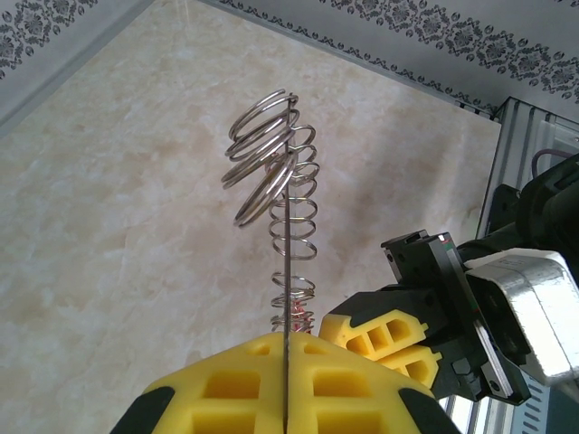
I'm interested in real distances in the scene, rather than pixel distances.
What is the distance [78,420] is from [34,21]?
57.3cm

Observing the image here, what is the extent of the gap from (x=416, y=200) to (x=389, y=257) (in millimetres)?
352

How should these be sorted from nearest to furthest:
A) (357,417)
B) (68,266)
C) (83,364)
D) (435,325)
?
(357,417)
(435,325)
(83,364)
(68,266)

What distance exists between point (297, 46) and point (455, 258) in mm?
608

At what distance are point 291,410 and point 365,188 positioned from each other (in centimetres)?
51.4

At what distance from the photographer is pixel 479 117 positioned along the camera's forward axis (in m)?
0.641

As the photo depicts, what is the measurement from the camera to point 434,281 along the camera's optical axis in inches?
7.56

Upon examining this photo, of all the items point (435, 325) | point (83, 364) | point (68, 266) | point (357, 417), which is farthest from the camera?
point (68, 266)

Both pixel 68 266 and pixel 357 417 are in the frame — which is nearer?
pixel 357 417

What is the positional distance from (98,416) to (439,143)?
62.5 cm

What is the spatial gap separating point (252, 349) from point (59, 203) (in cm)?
51.5

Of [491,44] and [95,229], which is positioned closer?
[95,229]

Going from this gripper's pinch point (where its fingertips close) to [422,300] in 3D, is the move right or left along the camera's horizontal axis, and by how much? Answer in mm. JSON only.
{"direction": "right", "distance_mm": 72}

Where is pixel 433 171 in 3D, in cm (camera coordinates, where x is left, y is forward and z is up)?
(-24.5, 57.8, 7.9)

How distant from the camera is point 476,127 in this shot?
631 millimetres

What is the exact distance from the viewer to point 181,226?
0.495 meters

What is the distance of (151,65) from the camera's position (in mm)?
623

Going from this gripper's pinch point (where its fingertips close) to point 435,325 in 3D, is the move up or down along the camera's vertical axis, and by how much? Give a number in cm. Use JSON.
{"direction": "down", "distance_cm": 2.1}

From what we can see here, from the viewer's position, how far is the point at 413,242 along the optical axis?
203mm

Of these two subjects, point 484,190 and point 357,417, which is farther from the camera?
point 484,190

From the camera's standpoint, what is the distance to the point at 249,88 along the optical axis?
620mm

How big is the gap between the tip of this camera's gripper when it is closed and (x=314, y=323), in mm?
375

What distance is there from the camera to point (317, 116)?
1.992ft

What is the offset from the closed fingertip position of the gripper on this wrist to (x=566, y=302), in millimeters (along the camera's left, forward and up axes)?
(-101, 33, 5)

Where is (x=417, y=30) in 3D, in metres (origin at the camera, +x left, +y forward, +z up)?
(-0.248, 0.651, 0.351)

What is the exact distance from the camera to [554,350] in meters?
0.126

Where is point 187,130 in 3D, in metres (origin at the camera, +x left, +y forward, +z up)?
(0.153, 0.568, 0.143)
